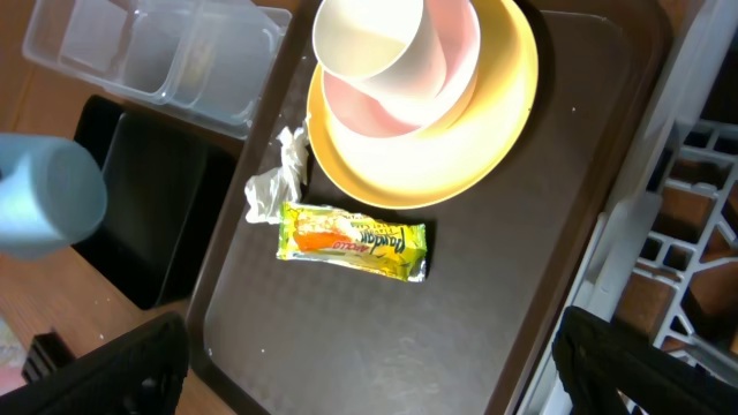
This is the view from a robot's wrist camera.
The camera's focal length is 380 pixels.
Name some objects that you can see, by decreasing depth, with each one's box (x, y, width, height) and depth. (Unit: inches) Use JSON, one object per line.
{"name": "black plastic container", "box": [74, 96, 161, 213], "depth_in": 17.3}
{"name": "dark brown tray", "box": [188, 0, 482, 415], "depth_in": 13.5}
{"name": "crumpled white tissue", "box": [244, 126, 65, 99], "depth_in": 12.7}
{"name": "clear plastic container", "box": [23, 0, 269, 138], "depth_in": 12.6}
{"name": "light blue cup", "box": [0, 134, 107, 125], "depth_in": 12.3}
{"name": "yellow snack packet", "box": [277, 202, 150, 80], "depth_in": 12.2}
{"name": "yellow bowl", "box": [308, 0, 231, 209], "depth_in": 11.2}
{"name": "pink bowl", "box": [323, 0, 158, 138], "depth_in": 9.6}
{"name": "white cup", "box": [312, 0, 134, 101], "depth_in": 8.9}

